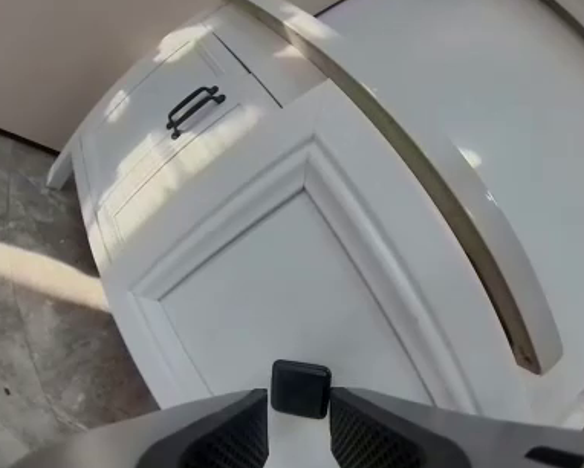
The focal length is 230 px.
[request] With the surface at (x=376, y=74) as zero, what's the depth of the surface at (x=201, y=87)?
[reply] 113 mm
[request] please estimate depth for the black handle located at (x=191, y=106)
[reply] 425 mm
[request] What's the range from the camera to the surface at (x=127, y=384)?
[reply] 464 mm
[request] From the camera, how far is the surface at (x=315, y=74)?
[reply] 372 mm
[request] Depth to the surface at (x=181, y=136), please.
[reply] 427 mm
